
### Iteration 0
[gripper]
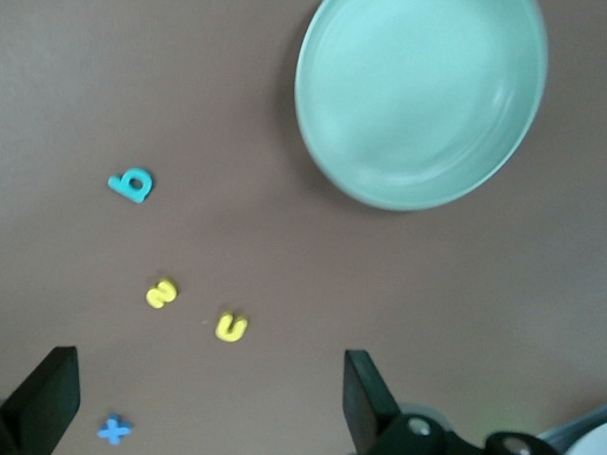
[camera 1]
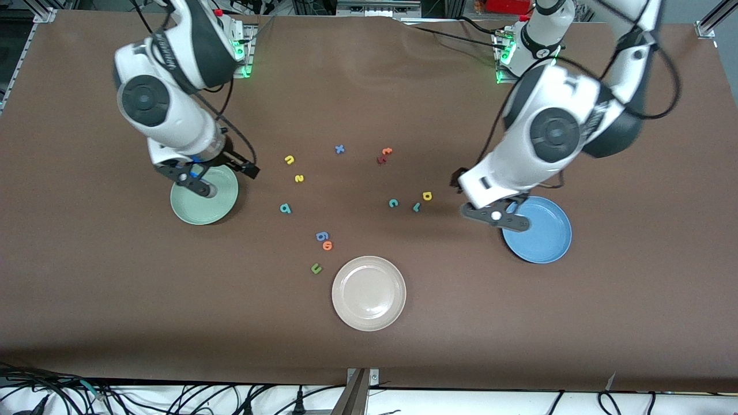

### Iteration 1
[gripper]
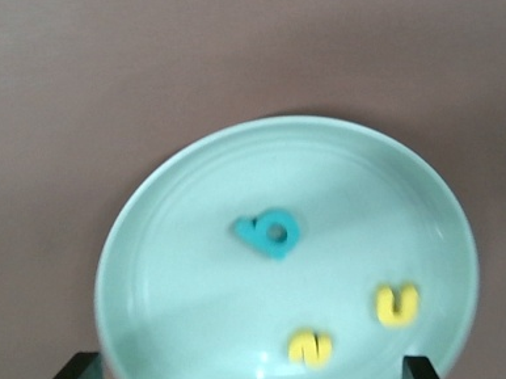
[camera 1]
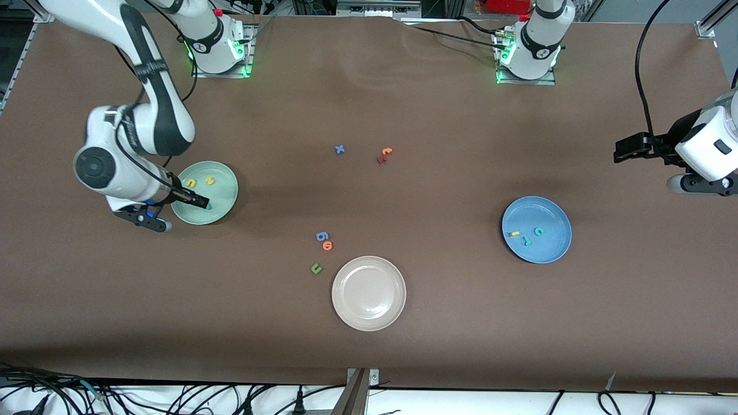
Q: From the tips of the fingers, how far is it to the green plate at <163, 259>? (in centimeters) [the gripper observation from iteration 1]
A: around 12.4 cm
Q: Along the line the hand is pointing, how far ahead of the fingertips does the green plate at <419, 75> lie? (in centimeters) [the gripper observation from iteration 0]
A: around 21.9 cm
